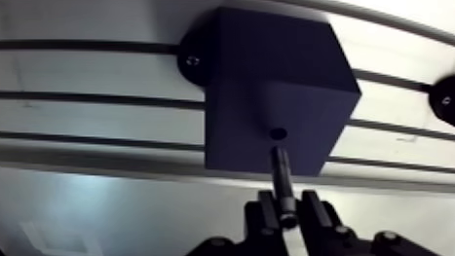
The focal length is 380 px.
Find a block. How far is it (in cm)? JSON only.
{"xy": [269, 68], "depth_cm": 18.3}
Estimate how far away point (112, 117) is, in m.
0.288
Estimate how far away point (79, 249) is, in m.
0.459
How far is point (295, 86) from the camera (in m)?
0.179
